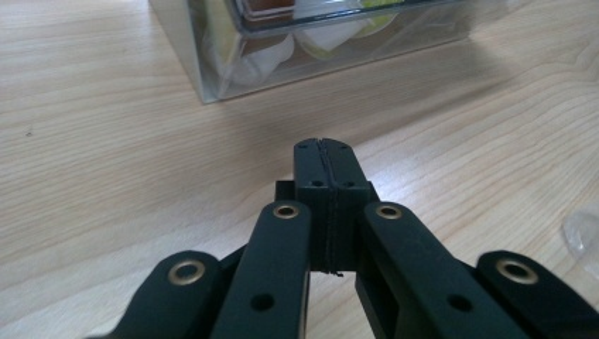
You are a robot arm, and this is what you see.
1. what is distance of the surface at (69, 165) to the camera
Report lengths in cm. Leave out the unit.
15.5
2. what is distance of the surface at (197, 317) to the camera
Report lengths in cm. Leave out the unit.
5.1
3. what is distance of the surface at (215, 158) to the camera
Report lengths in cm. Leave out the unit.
17.1
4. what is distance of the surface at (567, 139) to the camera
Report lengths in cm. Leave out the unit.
23.3
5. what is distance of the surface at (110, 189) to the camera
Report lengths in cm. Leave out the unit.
15.2
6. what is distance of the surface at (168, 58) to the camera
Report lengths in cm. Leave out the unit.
20.8
